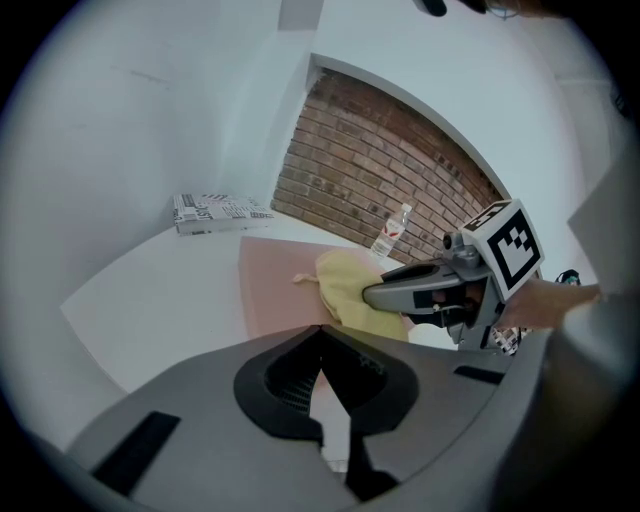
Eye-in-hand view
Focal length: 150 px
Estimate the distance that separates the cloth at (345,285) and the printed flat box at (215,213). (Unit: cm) 33.8 cm
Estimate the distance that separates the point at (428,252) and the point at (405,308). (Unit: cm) 93.1 cm
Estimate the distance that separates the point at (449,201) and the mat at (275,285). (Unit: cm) 100.5 cm
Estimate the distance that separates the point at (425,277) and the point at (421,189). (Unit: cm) 78.1 cm
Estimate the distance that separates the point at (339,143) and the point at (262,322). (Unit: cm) 75.3 cm
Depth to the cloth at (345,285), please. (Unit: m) 0.180 m
